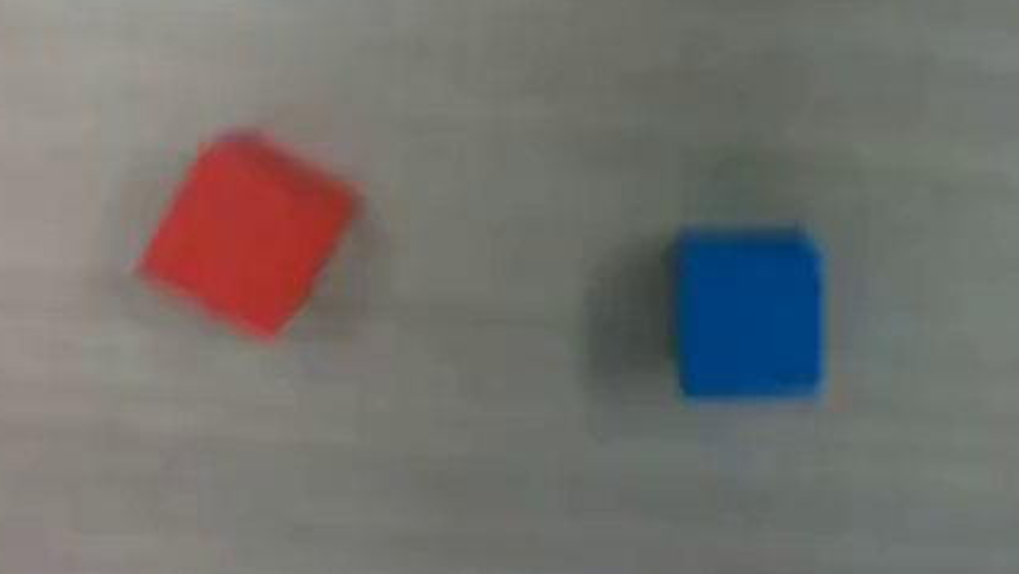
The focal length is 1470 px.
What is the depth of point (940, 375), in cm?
29.2
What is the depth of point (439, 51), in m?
0.27
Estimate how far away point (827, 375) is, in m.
0.29
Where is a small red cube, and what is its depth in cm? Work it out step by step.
Position in the image: (246, 237)
Edges: (207, 309), (292, 155)
Apparent size = sqrt((292 - 207)**2 + (309 - 155)**2) = 176 px
True size ~ 3.3 cm
Distance = focal length * true size / apparent size = 1470 * 3.3 / 176 = 27.6 cm
